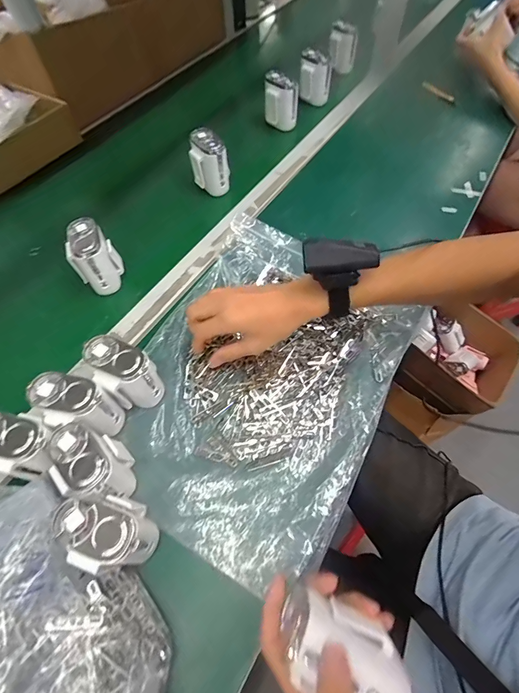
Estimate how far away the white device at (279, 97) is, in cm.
69.6
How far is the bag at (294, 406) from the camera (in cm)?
41.4
